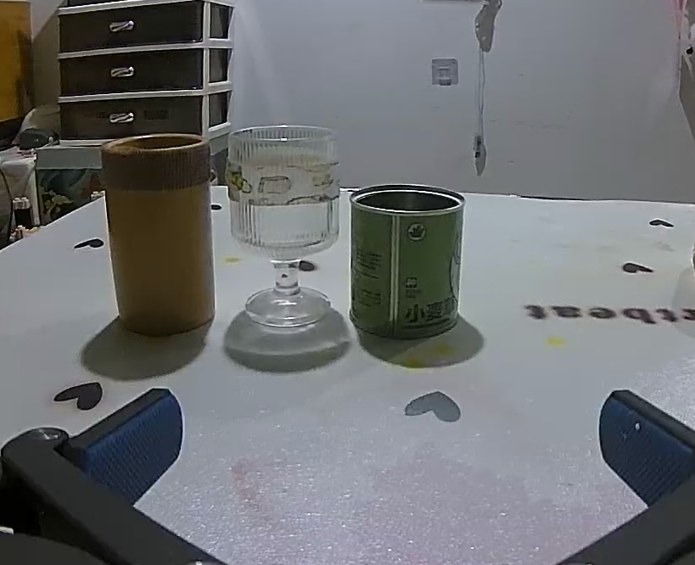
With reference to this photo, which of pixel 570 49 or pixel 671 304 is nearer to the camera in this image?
pixel 671 304

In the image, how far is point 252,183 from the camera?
37.9 centimetres

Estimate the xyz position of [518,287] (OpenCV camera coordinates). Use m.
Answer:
(0.131, 0.004, 0.478)

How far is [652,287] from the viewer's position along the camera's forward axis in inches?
18.47

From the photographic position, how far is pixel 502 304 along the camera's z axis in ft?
1.461

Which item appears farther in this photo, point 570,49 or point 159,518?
point 570,49

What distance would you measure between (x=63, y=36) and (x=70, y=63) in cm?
6.1

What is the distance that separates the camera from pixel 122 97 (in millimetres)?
1164

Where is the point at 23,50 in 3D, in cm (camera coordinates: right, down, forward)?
(-81.9, -56.3, 135.7)

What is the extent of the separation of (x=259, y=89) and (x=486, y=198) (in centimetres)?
78.8

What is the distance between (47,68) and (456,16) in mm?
1001

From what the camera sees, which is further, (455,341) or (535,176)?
(535,176)

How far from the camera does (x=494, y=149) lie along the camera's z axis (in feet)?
4.322

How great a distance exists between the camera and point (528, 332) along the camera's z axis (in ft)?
1.327

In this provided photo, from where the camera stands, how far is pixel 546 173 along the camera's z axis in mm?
1316

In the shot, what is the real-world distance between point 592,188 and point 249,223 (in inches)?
43.54

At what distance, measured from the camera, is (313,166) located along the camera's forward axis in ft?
1.251

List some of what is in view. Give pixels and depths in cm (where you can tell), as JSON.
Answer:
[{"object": "stemmed glass", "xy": [286, 221]}, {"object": "green tin", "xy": [406, 260], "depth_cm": 38.1}, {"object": "brown cylinder cup", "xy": [158, 232], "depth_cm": 37.9}]
